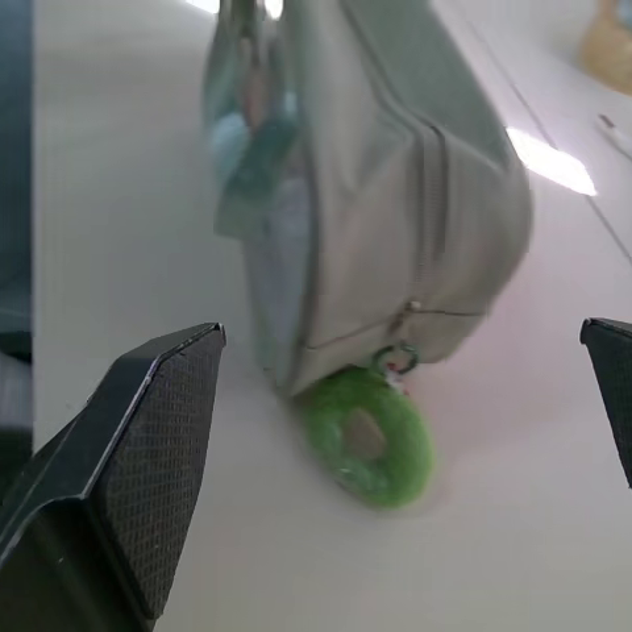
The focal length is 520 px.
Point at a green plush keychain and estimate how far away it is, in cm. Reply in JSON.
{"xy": [344, 437], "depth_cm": 25.1}
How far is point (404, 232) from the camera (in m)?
0.187
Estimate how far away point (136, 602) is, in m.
0.064
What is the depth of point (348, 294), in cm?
19.0
